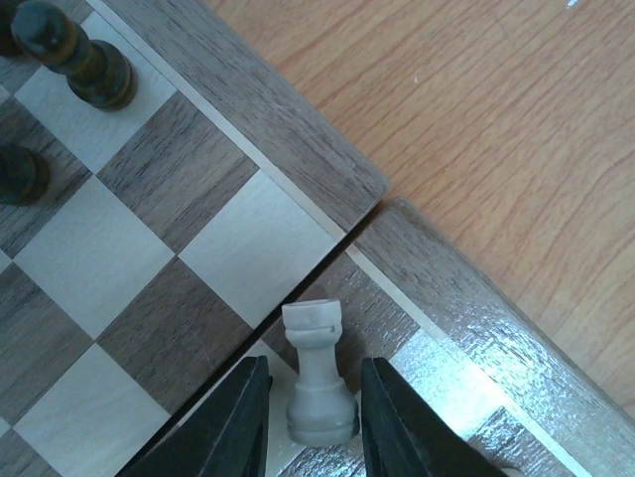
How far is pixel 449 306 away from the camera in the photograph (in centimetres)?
10.0

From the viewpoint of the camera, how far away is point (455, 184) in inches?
4.93

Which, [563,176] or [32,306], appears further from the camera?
[563,176]

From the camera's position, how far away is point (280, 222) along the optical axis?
0.099 m

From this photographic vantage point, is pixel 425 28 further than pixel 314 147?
Yes

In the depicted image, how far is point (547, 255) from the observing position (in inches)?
4.94

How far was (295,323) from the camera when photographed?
0.090 meters

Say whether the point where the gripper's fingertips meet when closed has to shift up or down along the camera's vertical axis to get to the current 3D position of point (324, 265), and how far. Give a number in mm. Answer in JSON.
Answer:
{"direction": "up", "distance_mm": 28}

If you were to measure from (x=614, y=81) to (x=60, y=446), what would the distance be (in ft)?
0.643

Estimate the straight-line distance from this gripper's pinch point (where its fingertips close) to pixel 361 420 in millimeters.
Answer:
15

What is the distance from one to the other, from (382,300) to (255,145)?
51mm

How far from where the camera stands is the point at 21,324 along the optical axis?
99mm

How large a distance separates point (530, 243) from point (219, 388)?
0.348 feet

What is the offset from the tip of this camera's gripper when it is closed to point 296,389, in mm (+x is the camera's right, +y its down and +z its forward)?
(-5, 1, -3)

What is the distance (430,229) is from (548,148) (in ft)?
0.196

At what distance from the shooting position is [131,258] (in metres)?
0.099

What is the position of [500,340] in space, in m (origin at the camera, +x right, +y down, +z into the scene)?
(0.048, 0.026, 0.100)

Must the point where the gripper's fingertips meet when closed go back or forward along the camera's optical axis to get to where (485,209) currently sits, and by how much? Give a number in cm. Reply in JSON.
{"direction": "forward", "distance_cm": 3.0}

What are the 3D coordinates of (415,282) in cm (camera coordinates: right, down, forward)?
(2.6, 1.1, 9.9)

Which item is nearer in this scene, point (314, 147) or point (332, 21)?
point (314, 147)

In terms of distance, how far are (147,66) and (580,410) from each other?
0.144m

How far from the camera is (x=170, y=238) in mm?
99

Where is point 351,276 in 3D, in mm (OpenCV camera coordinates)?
(10, 9, 99)

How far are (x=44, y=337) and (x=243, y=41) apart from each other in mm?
92

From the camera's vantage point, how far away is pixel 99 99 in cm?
9.4
